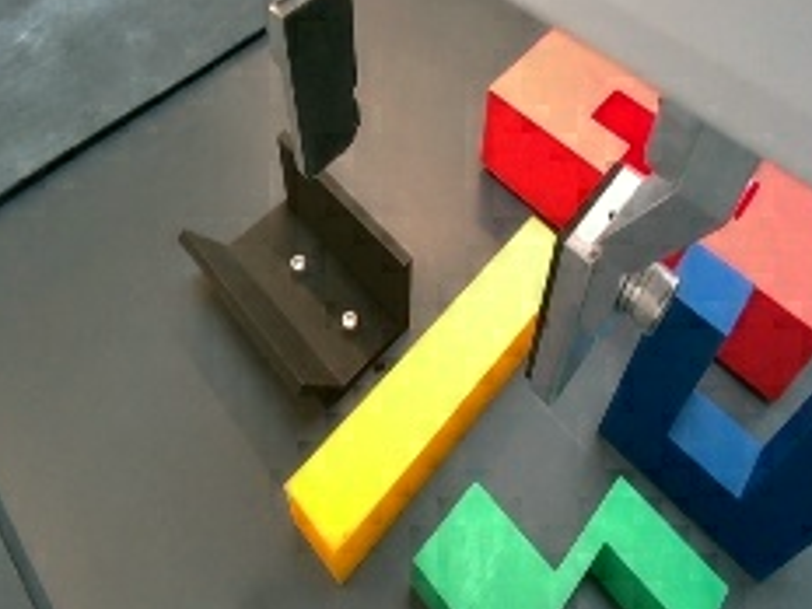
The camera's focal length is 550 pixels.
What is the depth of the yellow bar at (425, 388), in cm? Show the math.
Actual size: about 5.1 cm
Edge pixels: (396, 361), (468, 427)
Size in the image = sqrt((468 - 396)^2 + (427 - 361)^2) = 98 px
Distance from the camera = focal length * actual size / size in the image = 550 * 5.1 / 98 = 28.6 cm
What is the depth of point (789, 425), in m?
0.254
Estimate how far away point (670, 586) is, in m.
0.254
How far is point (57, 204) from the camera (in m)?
0.400
